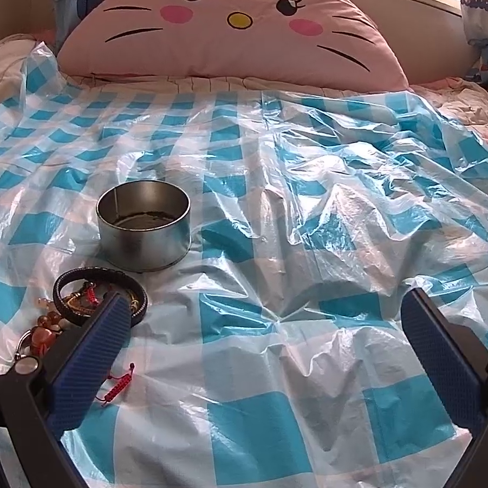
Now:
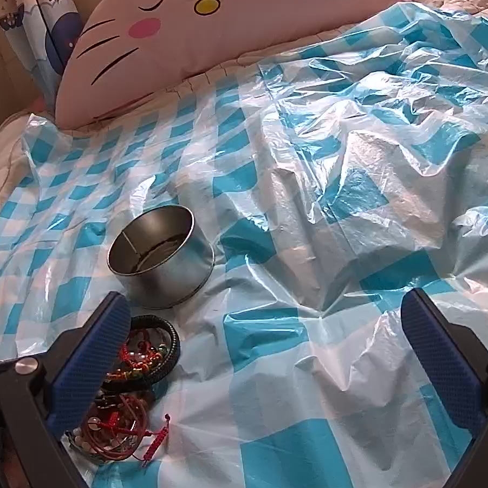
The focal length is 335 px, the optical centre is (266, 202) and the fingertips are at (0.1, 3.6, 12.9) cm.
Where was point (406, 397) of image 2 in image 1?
[351, 395]
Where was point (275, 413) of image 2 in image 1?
[247, 382]
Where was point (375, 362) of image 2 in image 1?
[331, 362]
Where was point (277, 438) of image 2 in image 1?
[244, 404]
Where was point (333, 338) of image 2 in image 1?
[293, 338]
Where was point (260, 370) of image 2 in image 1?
[234, 345]
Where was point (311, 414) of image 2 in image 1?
[279, 389]
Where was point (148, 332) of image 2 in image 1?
[112, 287]
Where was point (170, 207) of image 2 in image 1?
[171, 186]
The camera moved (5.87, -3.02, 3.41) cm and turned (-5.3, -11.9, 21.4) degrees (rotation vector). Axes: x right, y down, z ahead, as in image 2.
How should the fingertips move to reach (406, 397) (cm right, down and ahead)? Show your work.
In image 1: (351, 395)
Lens distortion: too large to triangulate
Depth ≈ 14.2 cm
Right of the camera ≈ 7.3 cm
Down from the camera ≈ 10.2 cm
Offset = (right, down, depth) - fingertips = (7.3, 10.2, 14.2) - (0.1, 3.6, 12.9) = (7.2, 6.6, 1.3) cm
Between the fingers? no
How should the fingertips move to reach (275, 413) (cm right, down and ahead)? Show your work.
In image 1: (247, 382)
Lens distortion: noticeable, but triangulation still works here
Without the rotation = (247, 382) rotated by (5.3, 11.9, -21.4) degrees = (376, 331)
Disparity in x = 376 - 275 = 101 px
Pixels from centre = 376 - 266 = 110 px
Depth = (focal length × move right - pixels from centre × move ahead) / disparity = (335 × 5.87 - 110 × 3.41) / 101 = (1966.45 - 375.1) / 101 = 1591.35 / 101 = 15.8 cm
Right of the camera ≈ 0.5 cm
Down from the camera ≈ 11.7 cm
Offset = (right, down, depth) - fingertips = (0.5, 11.7, 15.8) - (0.1, 3.6, 12.9) = (0.4, 8.1, 2.9) cm
Between the fingers? no
